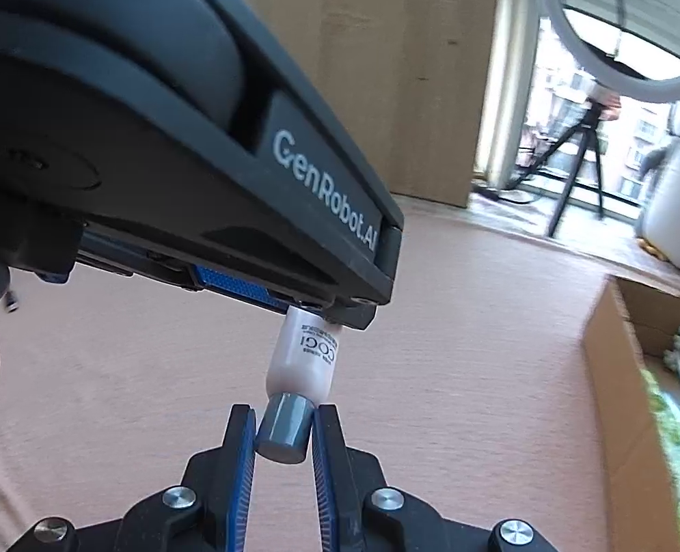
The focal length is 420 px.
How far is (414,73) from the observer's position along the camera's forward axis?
1.555 feet

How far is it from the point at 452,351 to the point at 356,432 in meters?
0.10

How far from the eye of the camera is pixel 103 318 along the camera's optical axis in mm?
291

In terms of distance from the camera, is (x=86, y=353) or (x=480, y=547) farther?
(x=86, y=353)

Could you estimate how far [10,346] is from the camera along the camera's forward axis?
0.25 metres

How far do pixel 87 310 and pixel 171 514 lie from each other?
0.29 metres

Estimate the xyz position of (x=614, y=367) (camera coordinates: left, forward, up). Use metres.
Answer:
(-0.199, 0.250, -0.059)

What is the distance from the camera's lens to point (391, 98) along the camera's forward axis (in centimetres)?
49.2

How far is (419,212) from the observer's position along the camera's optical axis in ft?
1.63

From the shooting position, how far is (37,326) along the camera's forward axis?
0.899 ft

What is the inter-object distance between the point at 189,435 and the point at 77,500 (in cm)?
7.7

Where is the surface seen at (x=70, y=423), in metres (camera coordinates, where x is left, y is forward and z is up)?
(0.165, 0.209, -0.090)

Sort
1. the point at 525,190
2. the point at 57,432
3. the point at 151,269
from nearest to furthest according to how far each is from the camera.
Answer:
the point at 151,269 → the point at 57,432 → the point at 525,190

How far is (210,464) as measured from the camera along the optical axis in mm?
89

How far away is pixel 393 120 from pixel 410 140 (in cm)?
3.2

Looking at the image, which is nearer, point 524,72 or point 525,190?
point 524,72

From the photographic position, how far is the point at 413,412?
0.25 m

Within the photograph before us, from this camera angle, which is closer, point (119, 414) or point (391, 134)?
point (119, 414)

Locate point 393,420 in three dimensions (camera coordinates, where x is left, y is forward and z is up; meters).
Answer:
(-0.034, 0.246, -0.087)

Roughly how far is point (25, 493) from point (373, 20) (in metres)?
0.57

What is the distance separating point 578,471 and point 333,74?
1.605 ft

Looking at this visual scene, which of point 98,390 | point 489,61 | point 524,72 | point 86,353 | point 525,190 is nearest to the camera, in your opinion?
point 98,390

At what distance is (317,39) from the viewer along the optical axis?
47.6cm
